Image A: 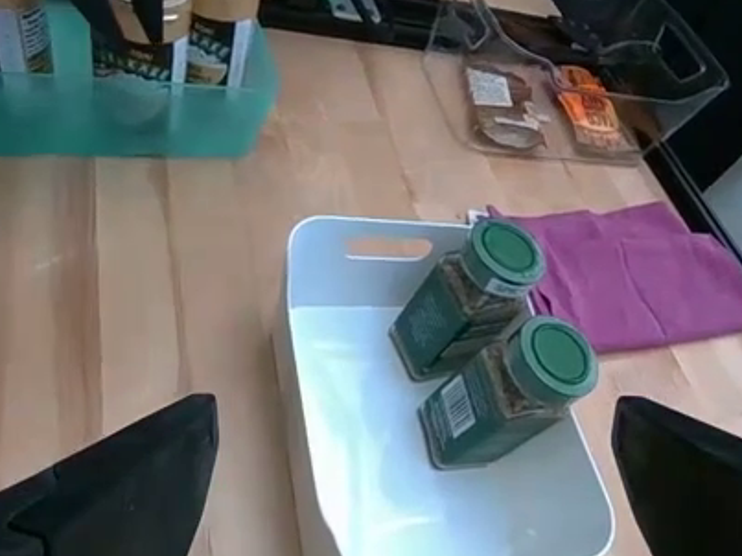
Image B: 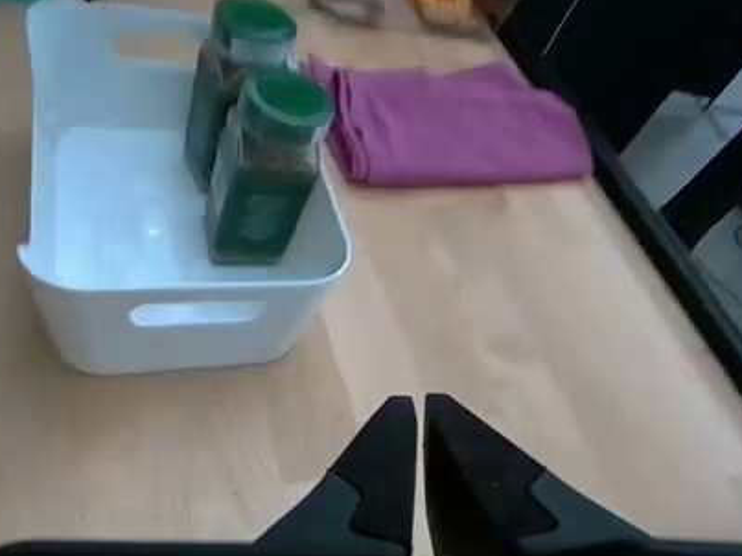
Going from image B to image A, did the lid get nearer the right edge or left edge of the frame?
Right edge.
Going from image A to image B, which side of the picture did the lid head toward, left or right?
Left.
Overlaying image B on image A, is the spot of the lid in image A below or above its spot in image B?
Below.
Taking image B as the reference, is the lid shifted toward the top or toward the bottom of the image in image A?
Toward the bottom.
